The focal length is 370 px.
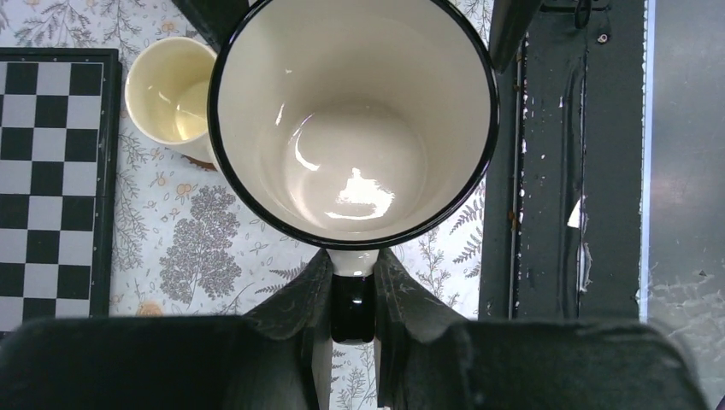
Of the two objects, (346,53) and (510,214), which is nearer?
(346,53)

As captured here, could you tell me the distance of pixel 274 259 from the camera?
1.279 feet

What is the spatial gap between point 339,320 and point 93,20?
489mm

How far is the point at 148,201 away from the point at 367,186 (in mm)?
342

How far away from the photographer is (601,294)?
36.7 cm

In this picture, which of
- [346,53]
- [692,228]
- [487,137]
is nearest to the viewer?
[487,137]

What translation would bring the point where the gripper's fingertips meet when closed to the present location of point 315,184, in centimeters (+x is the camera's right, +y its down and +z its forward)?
(-1.8, -2.9, 0.4)

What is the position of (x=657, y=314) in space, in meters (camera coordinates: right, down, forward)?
(0.294, 0.106, 0.364)

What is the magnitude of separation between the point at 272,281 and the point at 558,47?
0.39m

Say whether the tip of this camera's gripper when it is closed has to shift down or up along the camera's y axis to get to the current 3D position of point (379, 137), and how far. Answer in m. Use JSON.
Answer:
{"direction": "up", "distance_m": 0.049}

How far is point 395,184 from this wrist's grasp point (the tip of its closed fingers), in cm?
3.3

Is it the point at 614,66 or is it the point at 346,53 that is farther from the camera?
the point at 614,66

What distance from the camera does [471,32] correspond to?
113mm

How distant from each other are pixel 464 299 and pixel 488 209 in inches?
3.78

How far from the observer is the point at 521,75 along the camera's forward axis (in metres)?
0.39

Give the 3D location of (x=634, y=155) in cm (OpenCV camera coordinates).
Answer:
(27.6, -5.5, 37.1)

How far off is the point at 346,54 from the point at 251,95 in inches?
1.55

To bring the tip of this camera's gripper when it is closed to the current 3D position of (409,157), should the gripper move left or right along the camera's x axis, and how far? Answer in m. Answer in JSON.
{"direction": "right", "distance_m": 0.021}

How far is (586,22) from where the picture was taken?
378 millimetres

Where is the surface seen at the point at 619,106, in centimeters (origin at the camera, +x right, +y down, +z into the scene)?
(26.2, -10.6, 37.4)

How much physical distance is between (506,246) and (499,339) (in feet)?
1.23

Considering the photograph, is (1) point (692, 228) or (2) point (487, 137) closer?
(2) point (487, 137)

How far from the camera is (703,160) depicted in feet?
1.21

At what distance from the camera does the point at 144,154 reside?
0.40m

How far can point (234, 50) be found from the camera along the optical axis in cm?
11.3

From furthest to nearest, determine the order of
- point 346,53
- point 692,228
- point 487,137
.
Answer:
1. point 692,228
2. point 346,53
3. point 487,137

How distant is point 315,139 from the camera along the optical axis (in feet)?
0.51
